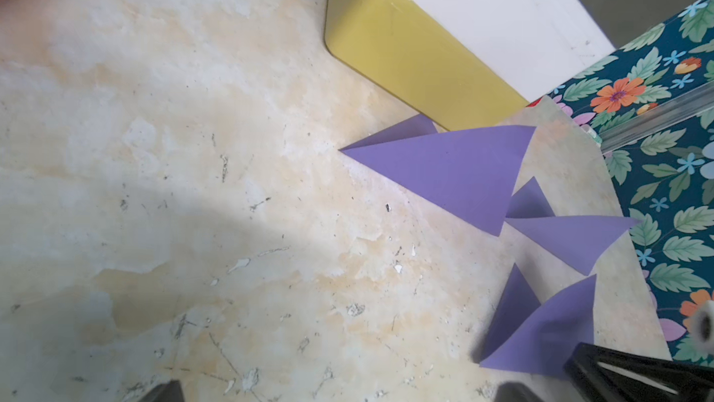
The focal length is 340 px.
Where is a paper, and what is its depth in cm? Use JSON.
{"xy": [456, 167], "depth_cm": 27.4}
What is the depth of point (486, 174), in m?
0.28
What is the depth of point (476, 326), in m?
0.29
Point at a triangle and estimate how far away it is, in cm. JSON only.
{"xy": [576, 238], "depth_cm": 39.5}
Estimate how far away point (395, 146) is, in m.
0.26
